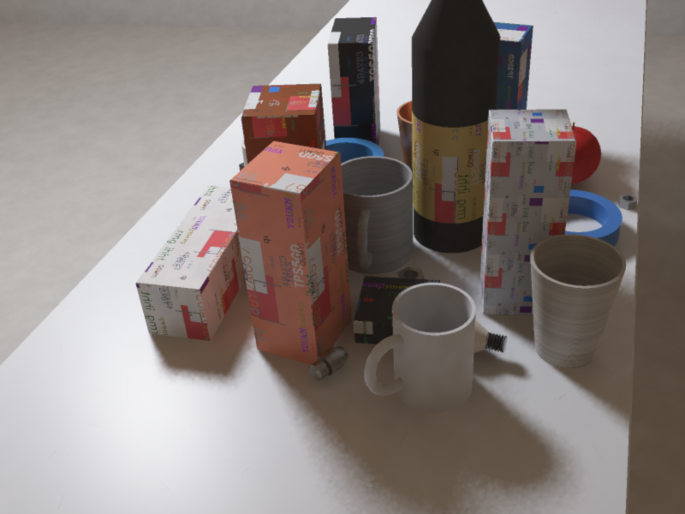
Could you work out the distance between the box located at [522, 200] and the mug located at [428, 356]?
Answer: Roughly 17.3 centimetres in a straight line.
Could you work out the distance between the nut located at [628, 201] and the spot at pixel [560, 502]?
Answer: Roughly 44.5 centimetres in a straight line.
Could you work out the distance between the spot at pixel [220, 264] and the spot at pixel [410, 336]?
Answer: Roughly 23.6 centimetres in a straight line.
